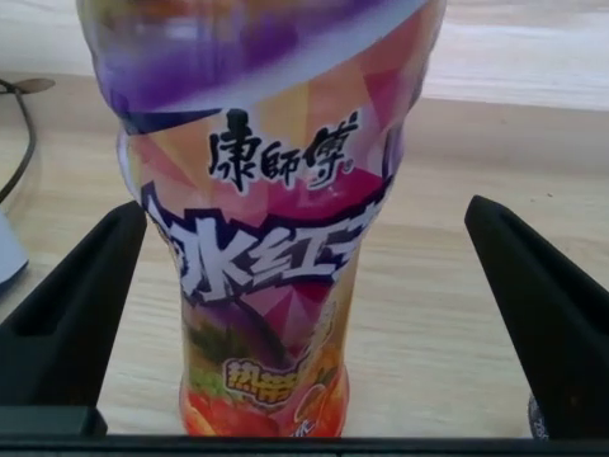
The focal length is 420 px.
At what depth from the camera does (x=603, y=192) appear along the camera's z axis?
0.316 metres

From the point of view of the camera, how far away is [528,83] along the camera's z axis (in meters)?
0.400

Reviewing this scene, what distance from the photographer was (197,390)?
126 millimetres

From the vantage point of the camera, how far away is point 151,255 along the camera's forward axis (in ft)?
0.819

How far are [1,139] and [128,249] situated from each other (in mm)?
355

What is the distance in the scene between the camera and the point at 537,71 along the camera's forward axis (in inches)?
15.46

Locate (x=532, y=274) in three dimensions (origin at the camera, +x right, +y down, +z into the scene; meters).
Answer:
(0.050, 0.010, 0.095)

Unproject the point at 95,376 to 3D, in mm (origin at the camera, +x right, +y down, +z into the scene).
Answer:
(-44, 31, 85)

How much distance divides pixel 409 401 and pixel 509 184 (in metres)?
0.202

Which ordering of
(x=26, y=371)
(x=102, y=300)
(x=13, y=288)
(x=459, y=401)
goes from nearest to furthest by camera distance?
(x=26, y=371)
(x=102, y=300)
(x=459, y=401)
(x=13, y=288)

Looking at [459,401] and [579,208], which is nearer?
[459,401]

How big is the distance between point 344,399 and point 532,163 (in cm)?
27.7

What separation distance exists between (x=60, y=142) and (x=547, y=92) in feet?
1.486

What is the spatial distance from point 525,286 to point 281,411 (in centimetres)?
7.4

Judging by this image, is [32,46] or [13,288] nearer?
[13,288]

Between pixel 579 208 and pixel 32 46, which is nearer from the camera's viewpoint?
pixel 579 208

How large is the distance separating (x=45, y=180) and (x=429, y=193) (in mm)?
295

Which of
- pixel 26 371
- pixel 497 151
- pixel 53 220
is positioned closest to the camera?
pixel 26 371

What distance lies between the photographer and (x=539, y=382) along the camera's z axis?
0.305 feet

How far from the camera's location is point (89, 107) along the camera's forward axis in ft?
1.336

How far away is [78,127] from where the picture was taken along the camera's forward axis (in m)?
0.376

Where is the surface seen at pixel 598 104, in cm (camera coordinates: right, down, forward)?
(27.7, -11.7, 40.7)

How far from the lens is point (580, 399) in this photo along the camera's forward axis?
80 mm
